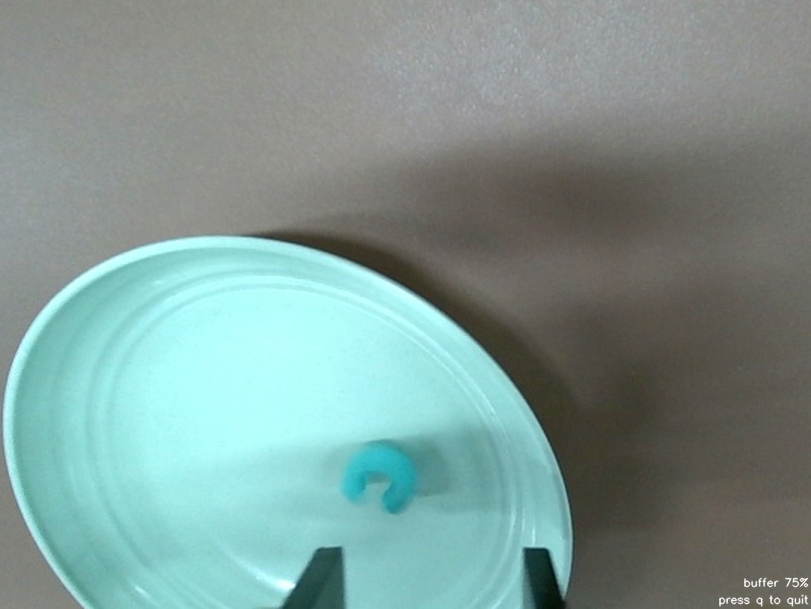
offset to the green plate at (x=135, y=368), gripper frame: left 4.0 inches; up 2.2 inches; forward 1.4 inches
